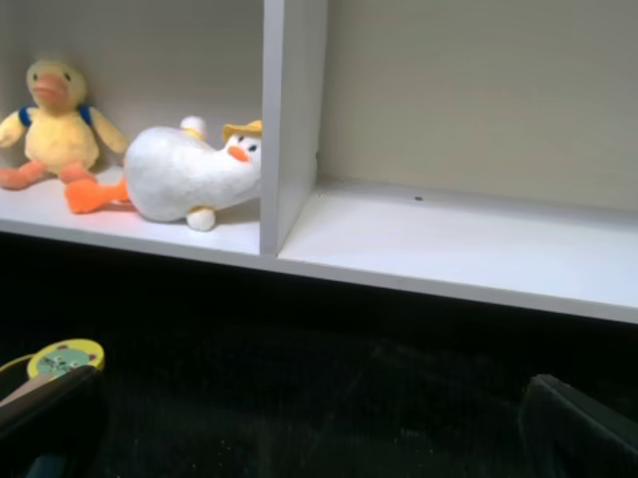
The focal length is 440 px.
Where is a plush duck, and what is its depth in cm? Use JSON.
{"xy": [188, 180], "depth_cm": 33.7}
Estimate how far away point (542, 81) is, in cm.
41.1
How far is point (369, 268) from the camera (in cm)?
32.0
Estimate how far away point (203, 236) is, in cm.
34.5
